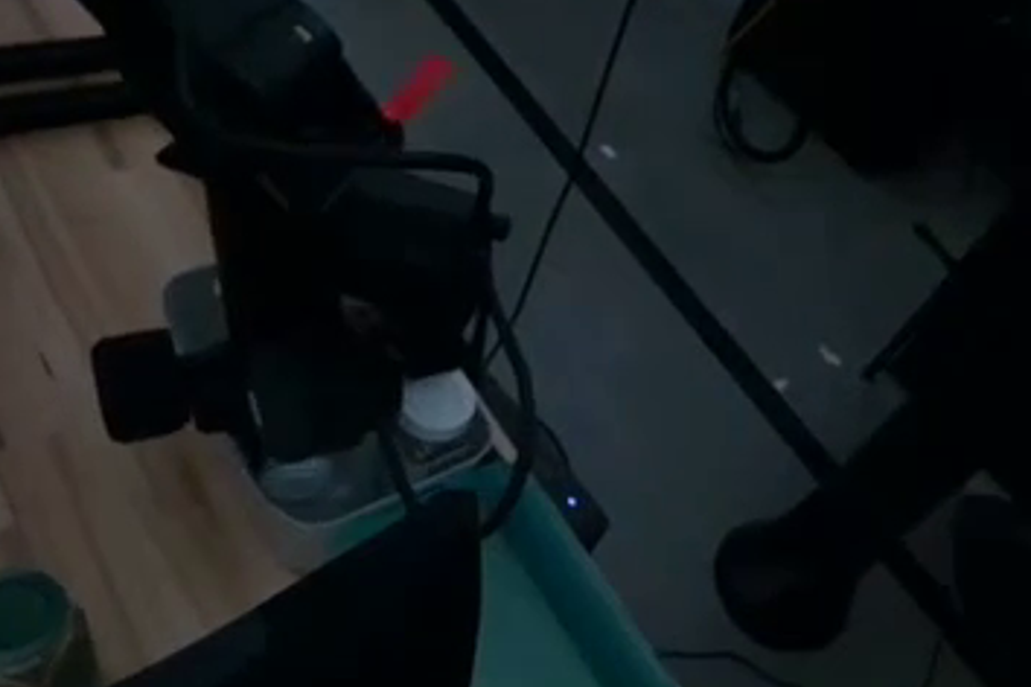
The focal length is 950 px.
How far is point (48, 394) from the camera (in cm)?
58.5
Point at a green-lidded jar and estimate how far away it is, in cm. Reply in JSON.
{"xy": [27, 673], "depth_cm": 40.8}
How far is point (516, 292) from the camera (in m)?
1.927
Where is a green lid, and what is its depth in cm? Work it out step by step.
Location: (13, 612)
Edge pixels: (11, 572), (11, 670)
Size in the image = 670 - 572 = 98 px
Real size ≈ 4.3 cm
Distance = focal length × real size / size in the image = 950 × 4.3 / 98 = 41.7 cm
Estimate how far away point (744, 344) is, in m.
2.058
